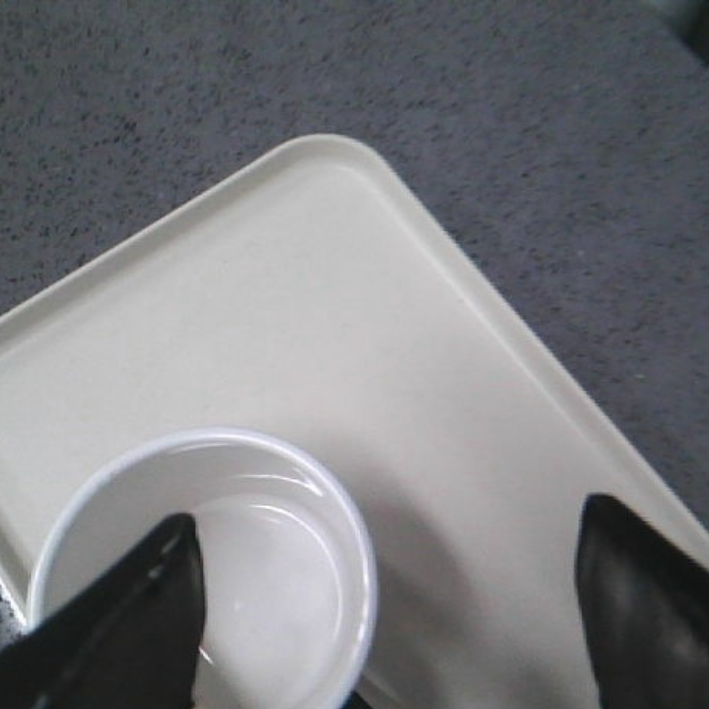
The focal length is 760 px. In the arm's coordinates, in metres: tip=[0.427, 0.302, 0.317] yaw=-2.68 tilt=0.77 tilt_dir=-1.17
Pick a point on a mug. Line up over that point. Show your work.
Mug: at (266, 545)
Spot straight below the gripper: (383, 621)
Error right in the picture ≈ -0.043 m
Error up in the picture ≈ 0.036 m
Picture right, in the arm's axes = (cos(yaw), sin(yaw)) = (cos(-2.68), sin(-2.68)) = (-0.895, -0.445)
Picture up, in the arm's axes = (-sin(yaw), cos(yaw)) = (0.445, -0.895)
Move = error right × picture right + error up × picture up = -0.043 × (-0.895, -0.445) + 0.036 × (0.445, -0.895) = (0.055, -0.013) m
New position = tip + move = (0.427, 0.302) + (0.055, -0.013) = (0.482, 0.289) m
Distance to move = √(0.055² + (-0.013)²) = 0.057 m
Lined up before the move (within 0.02 m)? 0.057 ≥ 0.02, so no
